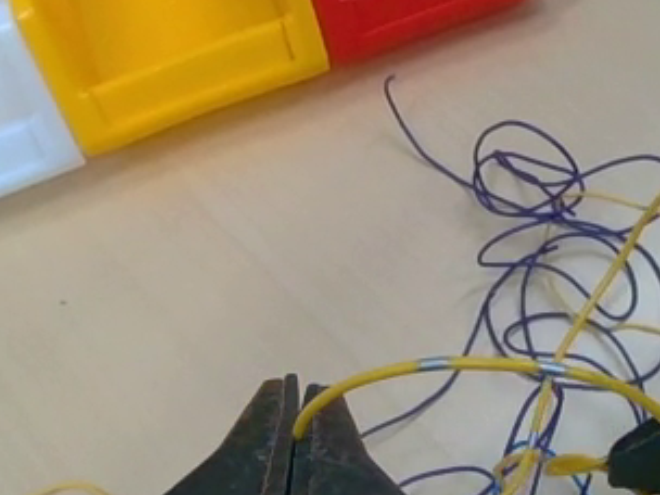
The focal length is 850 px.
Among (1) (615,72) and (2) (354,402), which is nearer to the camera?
(2) (354,402)

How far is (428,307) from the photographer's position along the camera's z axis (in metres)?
0.372

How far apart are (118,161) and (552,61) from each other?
0.709 ft

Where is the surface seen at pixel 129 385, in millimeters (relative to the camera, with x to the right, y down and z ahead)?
(-89, 62, 375)

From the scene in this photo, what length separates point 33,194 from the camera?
421 mm

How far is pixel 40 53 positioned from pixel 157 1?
0.104 meters

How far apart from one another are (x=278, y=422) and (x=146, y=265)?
29.1cm

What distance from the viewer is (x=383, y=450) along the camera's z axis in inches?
13.75

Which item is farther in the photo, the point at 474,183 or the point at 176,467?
the point at 474,183

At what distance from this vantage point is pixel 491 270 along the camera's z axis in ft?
1.229

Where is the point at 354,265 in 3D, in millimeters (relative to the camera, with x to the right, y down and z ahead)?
(11, 9, 384)

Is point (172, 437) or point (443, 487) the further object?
point (172, 437)

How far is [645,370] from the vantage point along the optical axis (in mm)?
349

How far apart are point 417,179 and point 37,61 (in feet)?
0.572

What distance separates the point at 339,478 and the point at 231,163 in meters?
0.328

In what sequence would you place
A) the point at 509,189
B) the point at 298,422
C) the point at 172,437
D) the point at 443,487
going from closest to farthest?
the point at 298,422 < the point at 443,487 < the point at 172,437 < the point at 509,189

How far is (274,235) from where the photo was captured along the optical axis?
395mm

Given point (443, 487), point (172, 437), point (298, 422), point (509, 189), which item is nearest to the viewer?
point (298, 422)

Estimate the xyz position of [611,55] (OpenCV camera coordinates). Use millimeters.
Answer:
(134, -91, 410)

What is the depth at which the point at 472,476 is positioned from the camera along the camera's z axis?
341mm

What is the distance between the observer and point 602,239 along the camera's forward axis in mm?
366

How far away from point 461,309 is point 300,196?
9.3 centimetres

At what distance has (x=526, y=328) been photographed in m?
0.361
